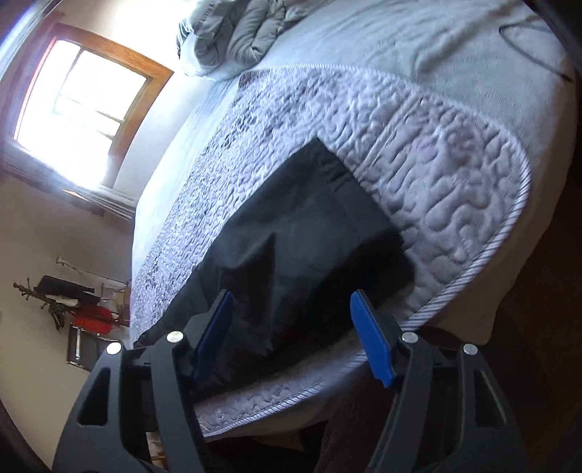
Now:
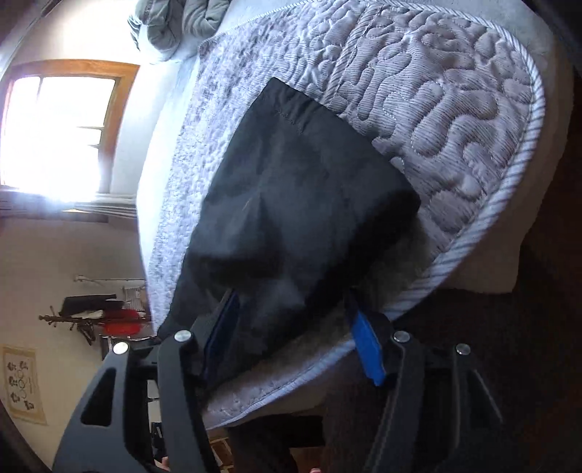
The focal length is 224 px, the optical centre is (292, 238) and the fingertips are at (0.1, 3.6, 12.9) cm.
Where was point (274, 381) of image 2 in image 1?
[273, 396]
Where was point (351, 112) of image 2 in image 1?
[383, 186]
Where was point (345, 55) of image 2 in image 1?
[386, 134]
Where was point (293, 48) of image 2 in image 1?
[341, 113]
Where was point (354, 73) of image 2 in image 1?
[390, 153]
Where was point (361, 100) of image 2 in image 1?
[393, 178]
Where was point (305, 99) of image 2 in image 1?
[341, 169]
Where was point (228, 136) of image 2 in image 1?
[264, 174]
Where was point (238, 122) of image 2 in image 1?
[278, 165]
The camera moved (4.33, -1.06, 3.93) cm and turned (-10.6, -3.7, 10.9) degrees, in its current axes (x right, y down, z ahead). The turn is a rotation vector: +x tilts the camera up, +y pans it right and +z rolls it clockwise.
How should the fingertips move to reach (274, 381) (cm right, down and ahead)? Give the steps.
Match in image 1: (273, 396)
Lens distortion: too large to triangulate
Estimated depth ≈ 20.2 cm
Right of the camera ≈ -1.9 cm
Down from the camera ≈ 15.1 cm
From the fingertips = (right, down, depth) - fingertips = (-1.9, 15.1, 20.2) - (0.1, 3.6, 12.9) = (-2.0, 11.5, 7.3) cm
If I closed now, would that point be between the fingertips? no
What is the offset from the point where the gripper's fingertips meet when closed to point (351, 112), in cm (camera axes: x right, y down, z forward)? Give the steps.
Match in image 1: (383, 186)
Lens distortion: significant, but it mostly cancels in the depth
Without the rotation = (383, 186) rotated by (10.6, 3.7, -10.9) degrees = (391, 118)
Shift in x = 391 - 351 = 40 px
Pixels from centre = 391 - 292 = 99 px
Depth = (focal length × move right - pixels from centre × move ahead) / shift = (224 × 4.33 - 99 × 3.93) / 40 = (969.92 - 389.07) / 40 = 580.85 / 40 = 14.5 cm
Right of the camera ≈ 4.5 cm
Down from the camera ≈ -9.5 cm
From the fingertips = (right, down, depth) - fingertips = (4.5, -9.5, 14.5) - (0.1, 3.6, 12.9) = (4.4, -13.1, 1.6) cm
If I closed now, would that point be between the fingertips? no
